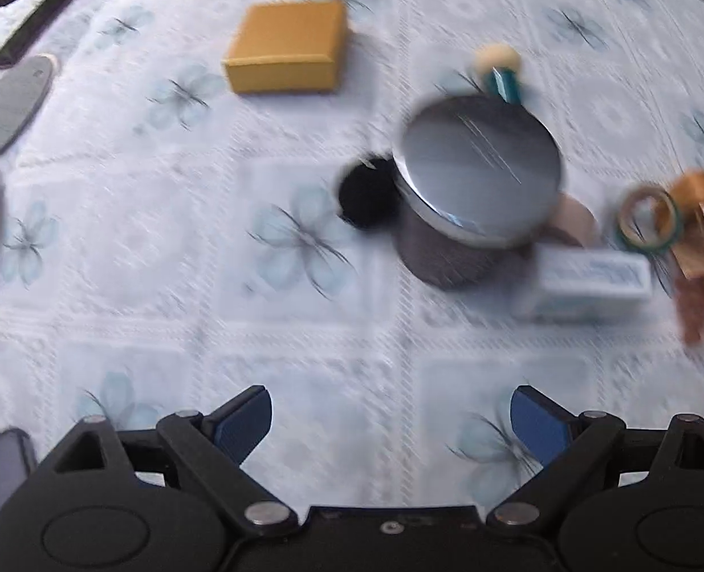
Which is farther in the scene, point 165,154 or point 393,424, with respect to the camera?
point 165,154

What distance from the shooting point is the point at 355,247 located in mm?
272

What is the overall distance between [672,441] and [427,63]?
13.38 inches

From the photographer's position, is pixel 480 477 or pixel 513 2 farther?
pixel 513 2

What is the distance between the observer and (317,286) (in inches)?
10.42

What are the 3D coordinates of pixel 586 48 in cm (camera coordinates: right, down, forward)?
(23.3, -24.5, 33.7)

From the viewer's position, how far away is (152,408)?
24.4 cm

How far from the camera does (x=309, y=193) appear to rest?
0.286 meters

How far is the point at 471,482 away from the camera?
22.3 centimetres

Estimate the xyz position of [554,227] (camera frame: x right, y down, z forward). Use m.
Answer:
(0.114, -0.034, 0.220)

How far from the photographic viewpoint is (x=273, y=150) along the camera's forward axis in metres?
0.298

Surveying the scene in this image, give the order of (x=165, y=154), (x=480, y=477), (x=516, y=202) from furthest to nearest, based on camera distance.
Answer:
(x=165, y=154) → (x=480, y=477) → (x=516, y=202)

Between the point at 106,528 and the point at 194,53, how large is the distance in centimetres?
40.3

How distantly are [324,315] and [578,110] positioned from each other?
275 mm

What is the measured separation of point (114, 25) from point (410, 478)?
0.542 m

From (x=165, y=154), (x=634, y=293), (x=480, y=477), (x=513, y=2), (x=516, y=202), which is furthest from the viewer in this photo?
(x=513, y=2)

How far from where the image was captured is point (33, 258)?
281mm

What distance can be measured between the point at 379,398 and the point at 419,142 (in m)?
0.144

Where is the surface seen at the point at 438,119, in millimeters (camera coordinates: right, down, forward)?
(40, -80, 190)

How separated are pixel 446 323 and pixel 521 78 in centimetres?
23.2

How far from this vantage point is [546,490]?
62mm

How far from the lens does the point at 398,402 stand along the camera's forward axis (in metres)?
0.241
